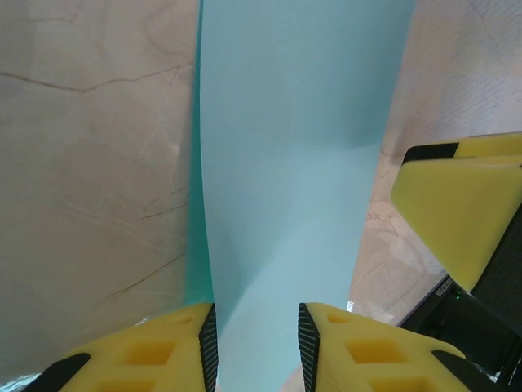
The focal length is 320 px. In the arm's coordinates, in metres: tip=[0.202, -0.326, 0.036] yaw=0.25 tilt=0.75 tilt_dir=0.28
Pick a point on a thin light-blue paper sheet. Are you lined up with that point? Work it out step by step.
Thin light-blue paper sheet: at (299, 73)
Where the gripper would land if it went straight down: (219, 287)
Offset right in the image ≈ 0.033 m
Offset up in the image ≈ 0.064 m
Image right, in the arm's axes = (cos(yaw), sin(yaw)) = (cos(0.25), sin(0.25)) = (0.969, 0.247)
Image up, in the arm's axes = (-sin(yaw), cos(yaw)) = (-0.247, 0.969)
Move = offset right * image right + offset up * image up = 0.033 * (0.969, 0.247) + 0.064 * (-0.247, 0.969) = (0.016, 0.070) m
New position = tip + move = (0.202, -0.326) + (0.016, 0.070) = (0.218, -0.256) m
Distance to move = sqrt(0.016^2 + 0.070^2) = 0.072 m
Lined up (within 0.02 m)? 0.072 >= 0.02, so no
